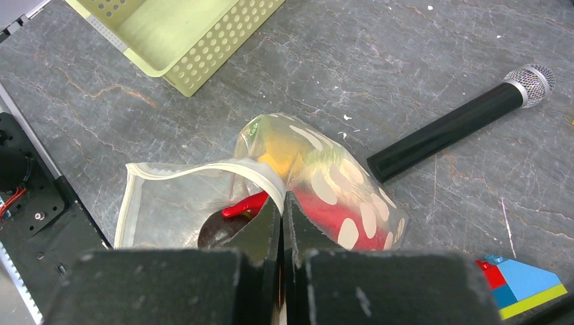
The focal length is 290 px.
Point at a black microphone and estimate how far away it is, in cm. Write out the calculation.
Pixel: (526, 86)
Edge pixels: (369, 166), (552, 73)
Span in the image = √((552 - 369)² + (166 - 73)²) = 205 px
True span ≈ 22.7 cm
Depth = focal length × true span / span in the image = 290 × 22.7 / 205 = 32.1 cm
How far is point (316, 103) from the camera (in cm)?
40.0
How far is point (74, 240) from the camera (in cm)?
39.4
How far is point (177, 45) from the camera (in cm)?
44.1
